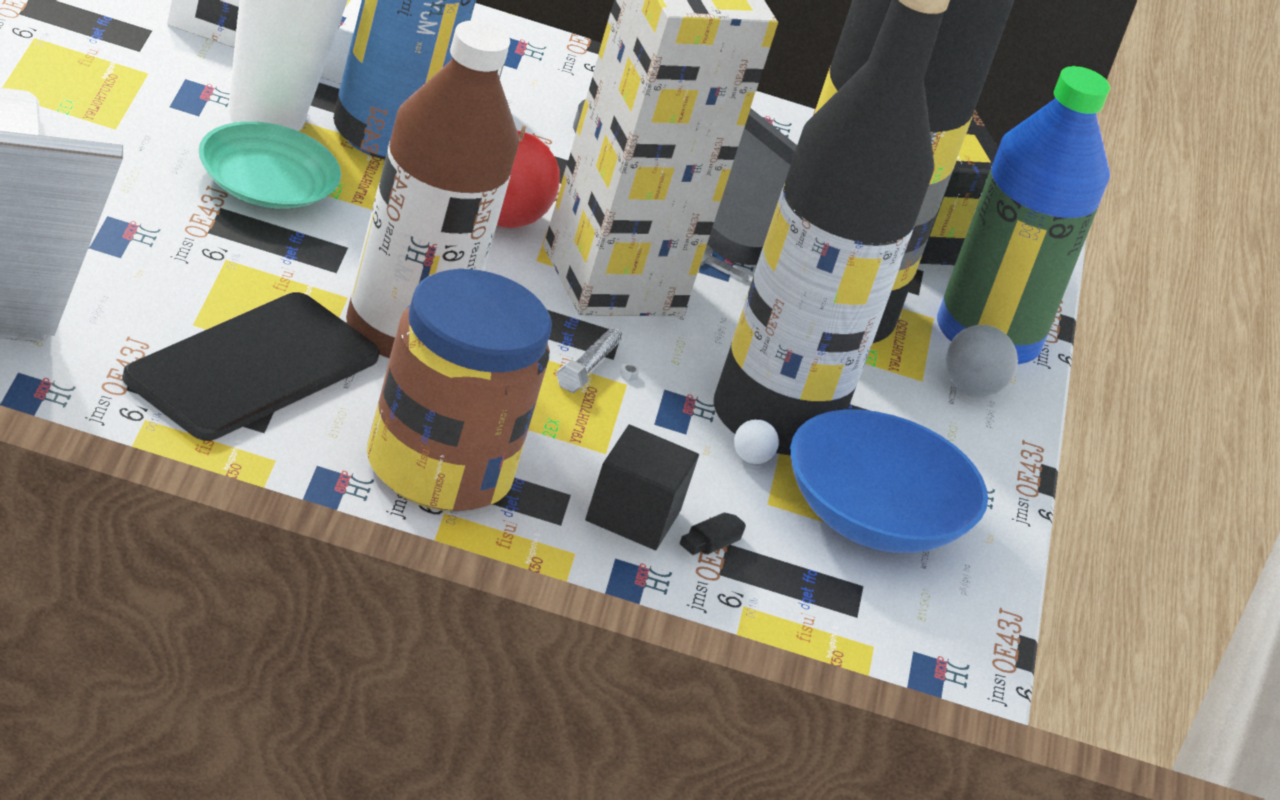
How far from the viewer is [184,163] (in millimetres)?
2135

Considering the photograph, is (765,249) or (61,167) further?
(765,249)

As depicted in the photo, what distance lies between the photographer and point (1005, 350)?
212.7 centimetres

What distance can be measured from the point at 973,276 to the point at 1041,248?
0.163 feet

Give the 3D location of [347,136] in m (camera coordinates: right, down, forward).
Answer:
(-0.178, -0.160, 2.189)

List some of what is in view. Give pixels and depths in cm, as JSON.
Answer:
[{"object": "ball", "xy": [981, 360], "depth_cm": 212.2}]

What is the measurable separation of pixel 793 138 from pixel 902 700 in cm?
106.2

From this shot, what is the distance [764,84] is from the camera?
2649 millimetres

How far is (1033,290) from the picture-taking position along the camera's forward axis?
2.15m

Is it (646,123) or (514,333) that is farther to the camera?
(646,123)

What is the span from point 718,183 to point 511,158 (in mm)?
158

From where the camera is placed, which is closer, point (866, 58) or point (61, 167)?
point (61, 167)

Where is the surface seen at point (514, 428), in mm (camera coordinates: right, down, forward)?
(-67, 15, 1907)

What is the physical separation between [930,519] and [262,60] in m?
0.49

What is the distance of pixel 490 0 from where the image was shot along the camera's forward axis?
2.65m

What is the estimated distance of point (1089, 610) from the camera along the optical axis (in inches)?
122.58

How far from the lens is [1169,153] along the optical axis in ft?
12.47

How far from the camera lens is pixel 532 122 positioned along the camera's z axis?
2272 millimetres
